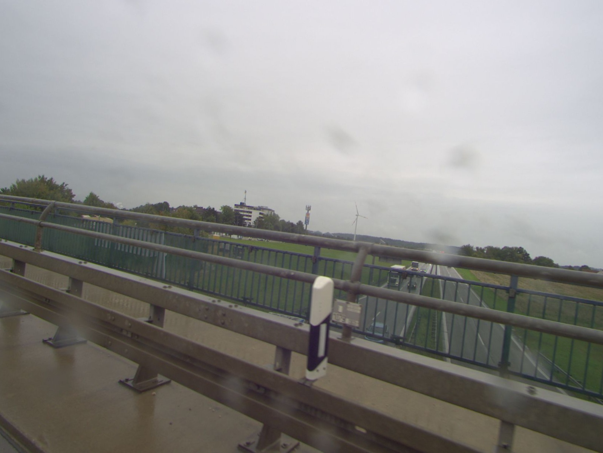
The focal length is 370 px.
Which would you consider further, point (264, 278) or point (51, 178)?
point (51, 178)

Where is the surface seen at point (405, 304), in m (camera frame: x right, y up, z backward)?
(1.27, -0.93, -4.53)

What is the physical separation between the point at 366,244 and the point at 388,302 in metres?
2.51

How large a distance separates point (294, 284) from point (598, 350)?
11.6 feet

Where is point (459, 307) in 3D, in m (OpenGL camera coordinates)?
(1.80, -0.89, -4.20)

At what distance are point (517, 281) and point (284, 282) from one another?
9.77 feet

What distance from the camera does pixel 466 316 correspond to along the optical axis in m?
4.18

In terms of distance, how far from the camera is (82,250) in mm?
8422

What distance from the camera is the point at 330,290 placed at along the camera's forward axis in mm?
5098

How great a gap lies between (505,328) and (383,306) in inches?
53.9

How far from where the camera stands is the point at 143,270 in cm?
721

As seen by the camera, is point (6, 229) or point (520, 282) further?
point (6, 229)

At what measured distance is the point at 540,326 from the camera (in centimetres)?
381

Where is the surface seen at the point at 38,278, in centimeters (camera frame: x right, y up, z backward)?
(-463, -89, -656)

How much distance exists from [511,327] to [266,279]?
3272 mm

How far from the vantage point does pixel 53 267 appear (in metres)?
3.92

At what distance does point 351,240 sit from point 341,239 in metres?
0.08

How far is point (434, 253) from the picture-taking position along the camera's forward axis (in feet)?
6.97

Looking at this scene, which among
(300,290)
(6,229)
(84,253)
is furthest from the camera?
(6,229)

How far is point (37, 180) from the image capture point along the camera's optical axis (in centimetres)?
6331

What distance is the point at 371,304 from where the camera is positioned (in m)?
4.75

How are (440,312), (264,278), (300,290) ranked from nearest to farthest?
(440,312)
(300,290)
(264,278)

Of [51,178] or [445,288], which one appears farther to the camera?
[51,178]
